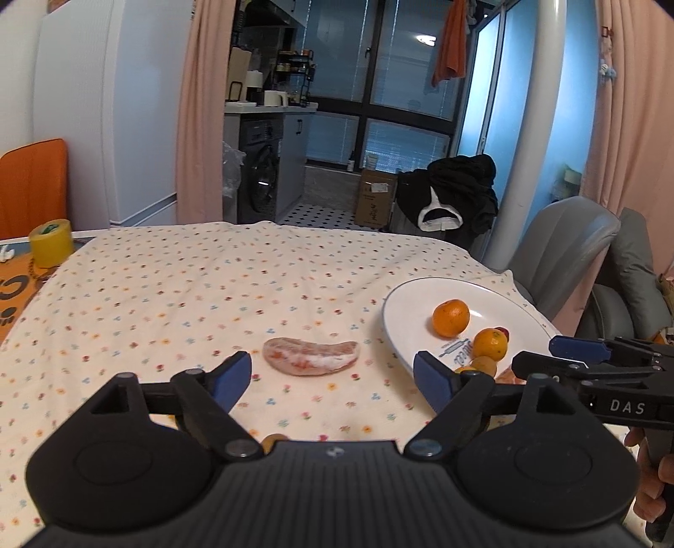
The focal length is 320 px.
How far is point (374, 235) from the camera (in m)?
0.563
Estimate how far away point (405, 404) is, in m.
0.253
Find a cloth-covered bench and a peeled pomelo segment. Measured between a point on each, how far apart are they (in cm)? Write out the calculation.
Cloth-covered bench: pixel (190, 287), depth ≈ 34.9 cm
Peeled pomelo segment: pixel (312, 357), depth ≈ 25.8 cm
Gap across the image ≈ 16.5 cm
Depth gap = 34.9 - 25.8 = 9.1 cm
Straight-line distance = √(gap across the image² + depth gap²) = √(16.5² + 9.1²) = 18.8 cm
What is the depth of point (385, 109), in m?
2.408
